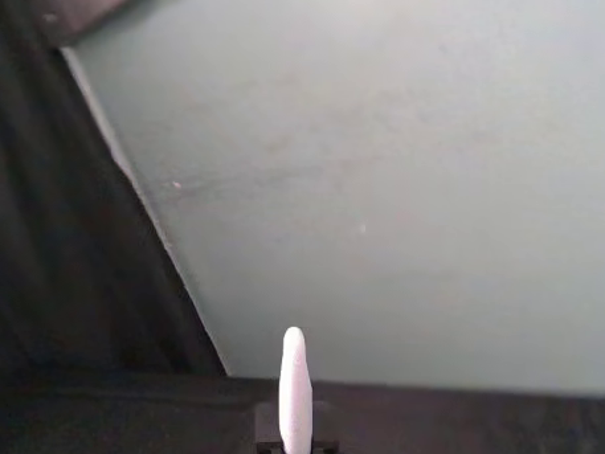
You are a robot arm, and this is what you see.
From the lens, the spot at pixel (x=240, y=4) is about 71 cm away.
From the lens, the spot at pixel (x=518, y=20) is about 58 cm away.
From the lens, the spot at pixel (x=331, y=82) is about 71 cm away.
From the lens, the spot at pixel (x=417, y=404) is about 45 cm away.
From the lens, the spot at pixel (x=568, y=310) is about 71 cm away.
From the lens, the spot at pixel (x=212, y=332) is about 106 cm away.
